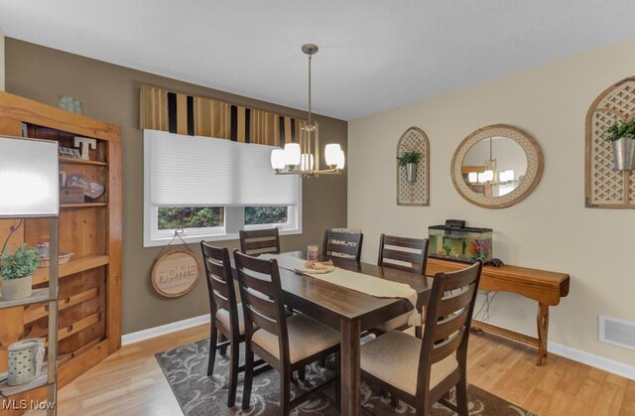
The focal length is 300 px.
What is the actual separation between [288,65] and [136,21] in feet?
3.81

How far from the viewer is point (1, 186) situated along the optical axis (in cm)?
139

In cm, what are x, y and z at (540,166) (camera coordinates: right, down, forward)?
(198, -37, 271)

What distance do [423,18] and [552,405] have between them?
267 centimetres

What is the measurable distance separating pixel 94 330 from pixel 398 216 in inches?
131

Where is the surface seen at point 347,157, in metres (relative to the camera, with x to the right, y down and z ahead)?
(0.46, -0.76, 4.58)

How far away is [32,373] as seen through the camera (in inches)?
59.8

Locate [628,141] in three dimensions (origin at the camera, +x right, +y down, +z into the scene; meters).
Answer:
(2.21, -0.47, 2.17)

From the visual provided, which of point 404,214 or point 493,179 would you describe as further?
point 404,214

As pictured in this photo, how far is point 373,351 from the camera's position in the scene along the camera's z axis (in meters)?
1.69

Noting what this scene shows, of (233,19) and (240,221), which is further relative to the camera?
(240,221)

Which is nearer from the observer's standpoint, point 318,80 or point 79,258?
point 79,258

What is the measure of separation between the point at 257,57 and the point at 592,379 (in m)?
3.62

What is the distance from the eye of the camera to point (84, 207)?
2.44 metres

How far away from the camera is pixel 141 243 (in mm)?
2867

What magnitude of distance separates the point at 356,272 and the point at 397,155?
217 cm

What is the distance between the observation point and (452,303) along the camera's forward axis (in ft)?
4.60

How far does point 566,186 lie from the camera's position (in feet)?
8.48

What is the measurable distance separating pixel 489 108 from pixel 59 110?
363 centimetres

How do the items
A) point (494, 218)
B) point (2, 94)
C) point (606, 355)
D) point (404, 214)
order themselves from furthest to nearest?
point (404, 214) > point (494, 218) > point (606, 355) > point (2, 94)

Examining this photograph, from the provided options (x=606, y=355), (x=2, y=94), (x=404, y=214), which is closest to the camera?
(x=2, y=94)

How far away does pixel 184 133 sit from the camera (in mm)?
3027

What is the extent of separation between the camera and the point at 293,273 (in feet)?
7.23
